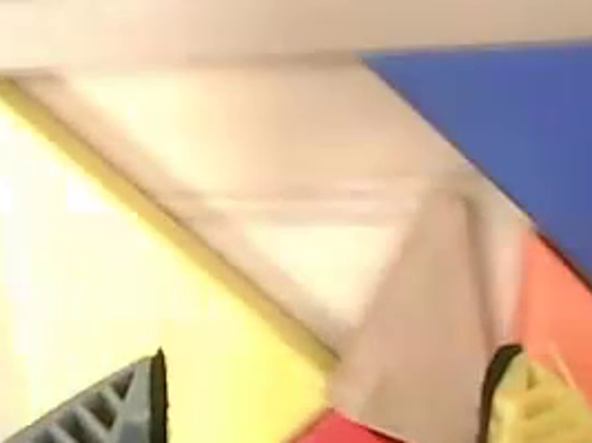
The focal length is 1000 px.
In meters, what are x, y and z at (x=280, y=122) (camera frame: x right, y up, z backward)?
(-0.002, 0.014, -0.147)

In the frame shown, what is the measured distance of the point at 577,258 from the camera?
0.503 feet

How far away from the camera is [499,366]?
0.129 m

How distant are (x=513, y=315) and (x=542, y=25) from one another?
0.150ft

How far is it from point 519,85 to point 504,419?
49 mm

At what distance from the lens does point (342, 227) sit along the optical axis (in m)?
0.154

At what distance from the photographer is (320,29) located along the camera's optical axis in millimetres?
140

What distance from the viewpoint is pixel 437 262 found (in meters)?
0.155

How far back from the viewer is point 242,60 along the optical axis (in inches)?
5.63

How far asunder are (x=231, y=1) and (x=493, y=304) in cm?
6.2

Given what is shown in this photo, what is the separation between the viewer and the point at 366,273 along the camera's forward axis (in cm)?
15.7

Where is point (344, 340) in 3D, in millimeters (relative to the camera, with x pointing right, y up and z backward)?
(8, -19, -160)

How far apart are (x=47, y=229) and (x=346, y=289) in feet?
0.155

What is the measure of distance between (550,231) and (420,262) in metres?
0.020

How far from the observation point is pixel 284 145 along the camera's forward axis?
0.488 feet

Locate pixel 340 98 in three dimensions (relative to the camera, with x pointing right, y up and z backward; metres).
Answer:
(0.006, 0.018, -0.146)

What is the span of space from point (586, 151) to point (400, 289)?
0.034m

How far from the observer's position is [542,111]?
0.474 ft
